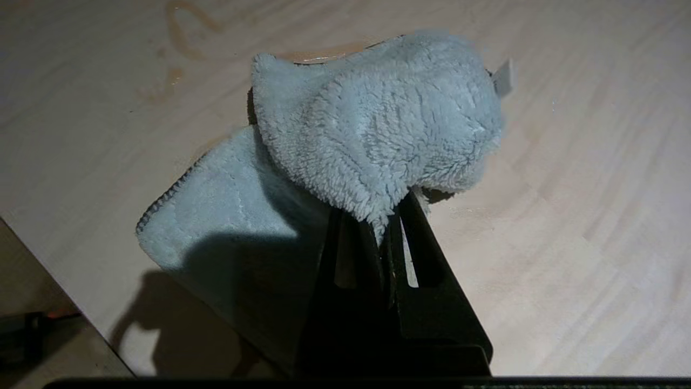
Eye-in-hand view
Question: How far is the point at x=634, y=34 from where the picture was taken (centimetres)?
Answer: about 24.9 centimetres

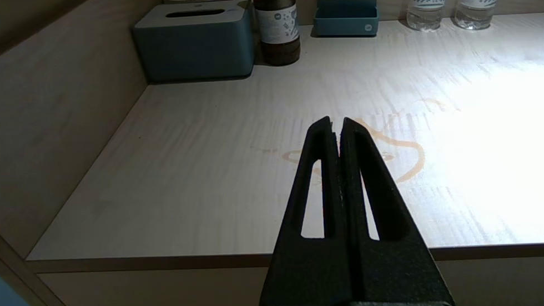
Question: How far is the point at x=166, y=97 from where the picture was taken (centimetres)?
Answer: about 54.8 centimetres

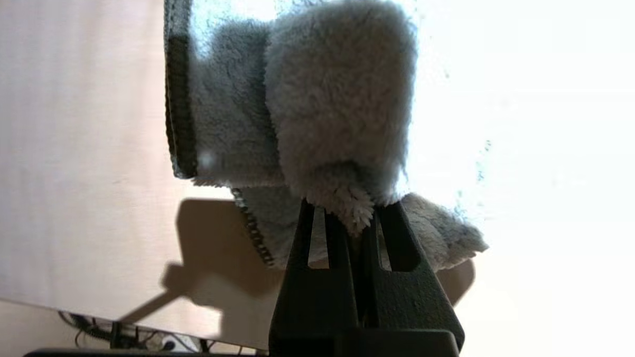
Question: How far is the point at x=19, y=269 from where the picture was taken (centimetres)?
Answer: about 16.9 centimetres

